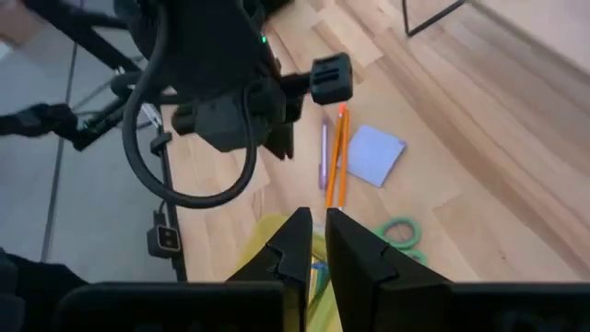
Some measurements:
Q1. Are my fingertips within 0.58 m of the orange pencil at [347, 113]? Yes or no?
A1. yes

